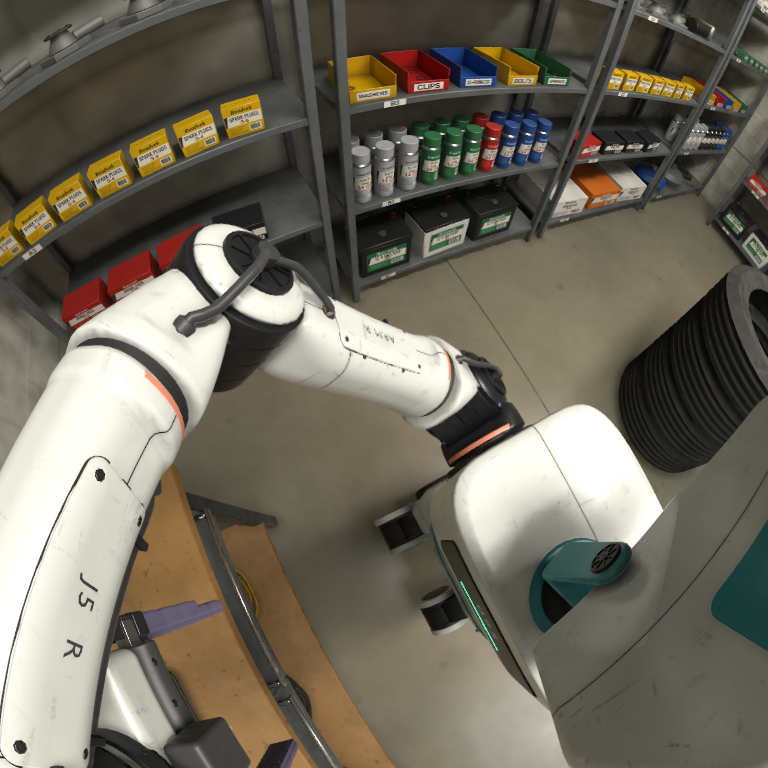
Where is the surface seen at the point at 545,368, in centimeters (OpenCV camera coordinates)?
(71.9, -6.9, 161.8)

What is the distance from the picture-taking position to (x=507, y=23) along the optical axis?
1034mm

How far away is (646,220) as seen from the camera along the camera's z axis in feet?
6.827

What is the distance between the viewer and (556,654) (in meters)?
0.182

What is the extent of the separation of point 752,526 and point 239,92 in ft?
4.745

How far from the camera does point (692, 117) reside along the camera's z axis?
133.1 centimetres

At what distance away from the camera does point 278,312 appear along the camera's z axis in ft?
0.657

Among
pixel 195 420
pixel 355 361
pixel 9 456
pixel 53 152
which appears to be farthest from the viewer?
pixel 53 152

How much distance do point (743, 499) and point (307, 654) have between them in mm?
1229

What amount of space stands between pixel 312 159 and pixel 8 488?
1.130 meters

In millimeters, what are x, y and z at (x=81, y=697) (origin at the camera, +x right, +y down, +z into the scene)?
(-89, 92, 61)

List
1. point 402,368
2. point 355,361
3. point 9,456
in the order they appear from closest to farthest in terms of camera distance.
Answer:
point 9,456 → point 355,361 → point 402,368

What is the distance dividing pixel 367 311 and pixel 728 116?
11.059ft

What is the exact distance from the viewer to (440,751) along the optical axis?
992 mm

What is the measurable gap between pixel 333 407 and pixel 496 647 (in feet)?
4.069

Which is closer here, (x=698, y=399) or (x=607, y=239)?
(x=698, y=399)

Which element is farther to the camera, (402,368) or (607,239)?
(607,239)

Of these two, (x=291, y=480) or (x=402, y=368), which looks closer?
(x=402, y=368)

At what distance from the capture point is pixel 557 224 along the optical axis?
1988 millimetres

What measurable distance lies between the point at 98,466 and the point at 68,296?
1.396 meters

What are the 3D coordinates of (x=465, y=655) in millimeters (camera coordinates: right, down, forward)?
(301, 1004, 1163)

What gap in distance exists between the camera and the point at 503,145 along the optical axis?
4.092 feet

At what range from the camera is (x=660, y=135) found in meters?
1.687
